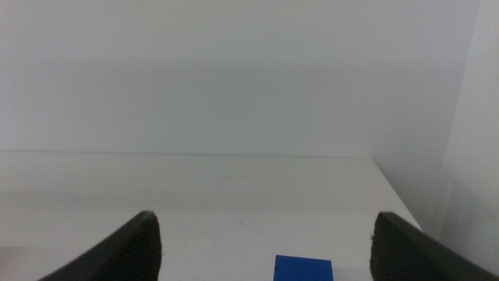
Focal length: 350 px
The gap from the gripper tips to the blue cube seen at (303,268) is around 9.1 inches.
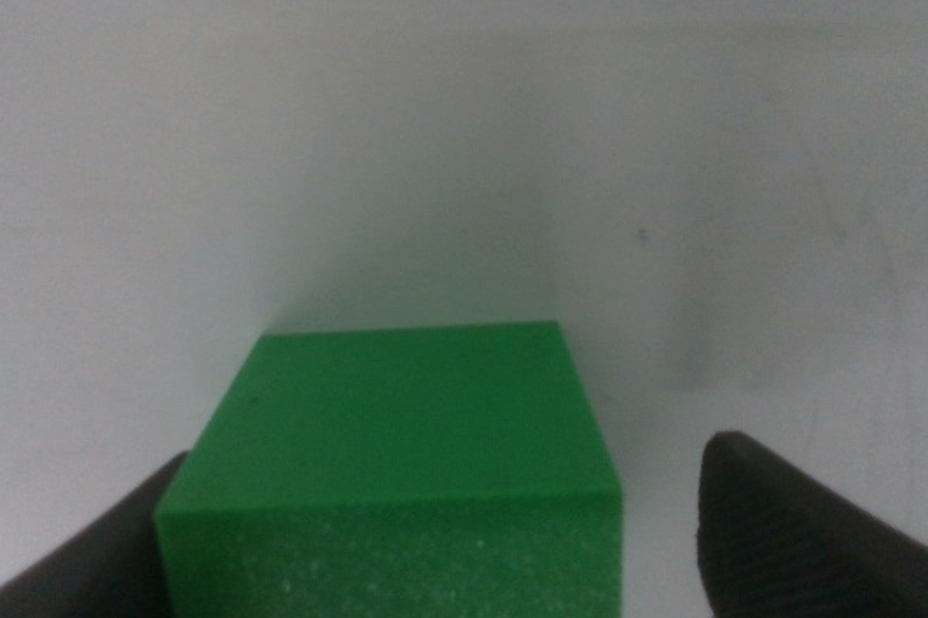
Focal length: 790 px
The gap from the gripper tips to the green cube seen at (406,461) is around 1.2 inches.
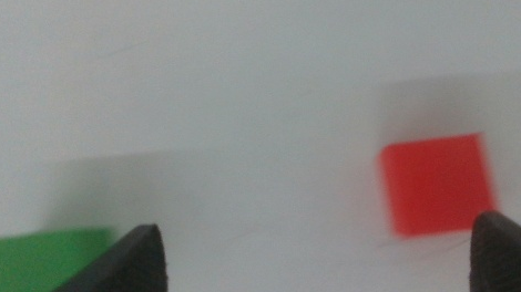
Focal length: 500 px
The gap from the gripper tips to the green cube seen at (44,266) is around 7.7 inches.
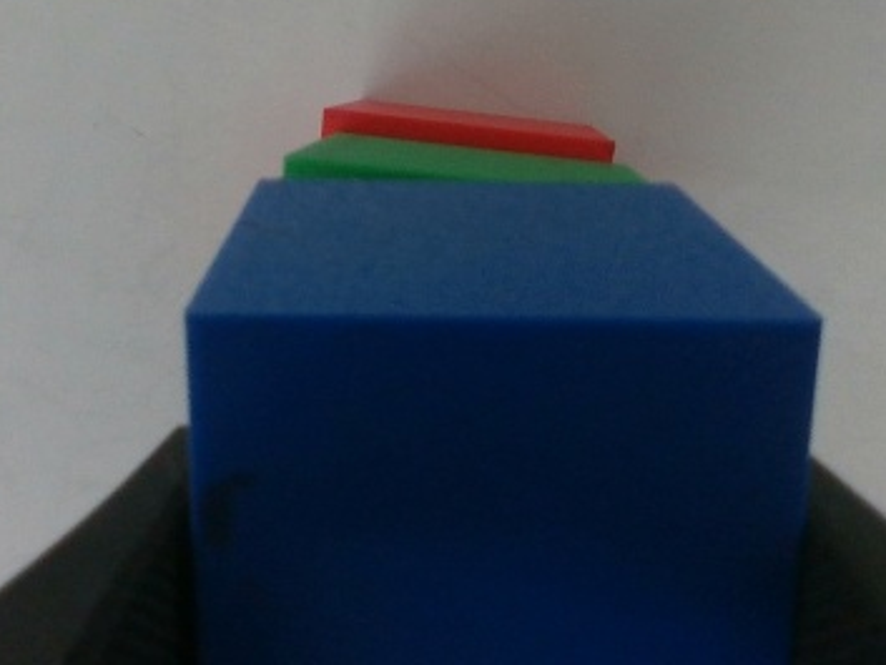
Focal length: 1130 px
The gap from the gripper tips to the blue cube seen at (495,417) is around 1.5 inches.
